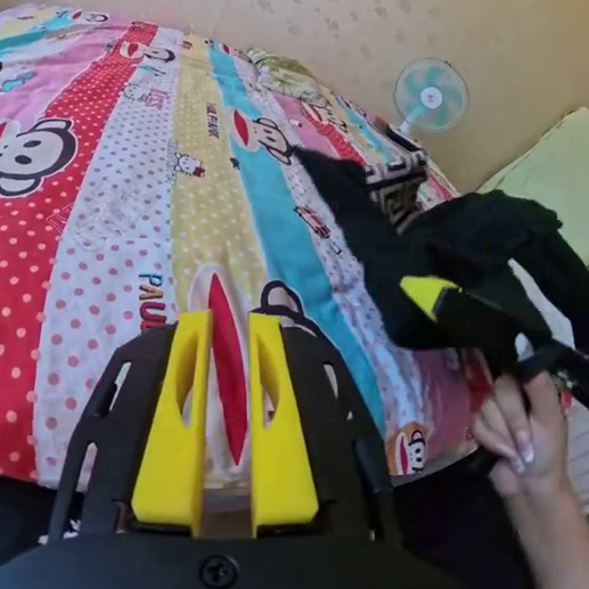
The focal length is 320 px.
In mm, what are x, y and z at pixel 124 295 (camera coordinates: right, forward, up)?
(-141, 243, 1)

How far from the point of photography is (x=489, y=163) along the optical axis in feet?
6.576

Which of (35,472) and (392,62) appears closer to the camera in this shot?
(35,472)

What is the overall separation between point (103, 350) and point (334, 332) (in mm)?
248

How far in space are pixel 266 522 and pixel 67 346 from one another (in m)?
0.205

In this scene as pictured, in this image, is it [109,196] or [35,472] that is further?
[109,196]

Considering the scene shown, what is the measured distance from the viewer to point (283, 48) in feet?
4.226

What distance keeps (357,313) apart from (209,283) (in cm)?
20.5

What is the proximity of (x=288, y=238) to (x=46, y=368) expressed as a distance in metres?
0.342

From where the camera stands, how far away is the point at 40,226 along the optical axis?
237 millimetres

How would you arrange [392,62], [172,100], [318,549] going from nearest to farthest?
[318,549] < [172,100] < [392,62]

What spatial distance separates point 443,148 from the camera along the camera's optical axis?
1.871 meters

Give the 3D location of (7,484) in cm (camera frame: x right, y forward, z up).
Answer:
(-20.1, 14.1, -13.6)

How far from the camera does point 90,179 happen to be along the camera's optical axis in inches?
12.33

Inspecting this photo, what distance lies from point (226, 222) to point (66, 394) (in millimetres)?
273

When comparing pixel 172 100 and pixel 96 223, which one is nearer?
pixel 96 223

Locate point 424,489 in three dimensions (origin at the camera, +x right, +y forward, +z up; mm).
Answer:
(221, 442, -301)

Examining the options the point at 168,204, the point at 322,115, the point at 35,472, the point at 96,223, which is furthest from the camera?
the point at 322,115

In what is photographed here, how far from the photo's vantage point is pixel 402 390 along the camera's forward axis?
14.32 inches

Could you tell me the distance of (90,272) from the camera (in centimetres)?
23.6

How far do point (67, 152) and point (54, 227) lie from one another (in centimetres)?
15.7

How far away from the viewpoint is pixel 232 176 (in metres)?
0.478

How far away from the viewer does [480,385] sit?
1.596 feet
